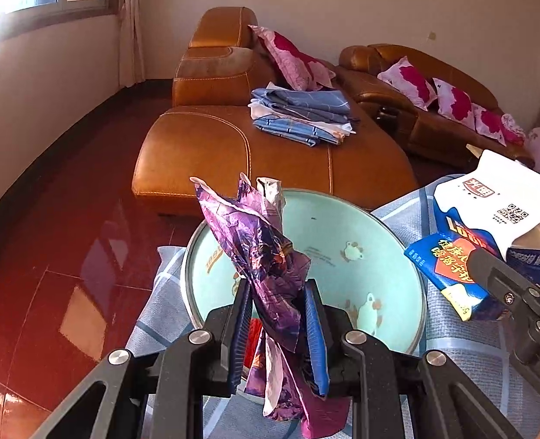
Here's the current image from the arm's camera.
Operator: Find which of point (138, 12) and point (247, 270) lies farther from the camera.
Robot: Point (138, 12).
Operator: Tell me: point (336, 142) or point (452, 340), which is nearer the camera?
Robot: Point (452, 340).
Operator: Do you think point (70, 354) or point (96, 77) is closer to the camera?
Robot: Point (70, 354).
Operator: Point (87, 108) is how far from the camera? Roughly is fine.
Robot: 1532 millimeters.
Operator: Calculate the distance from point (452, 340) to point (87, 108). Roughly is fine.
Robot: 2240 millimeters.
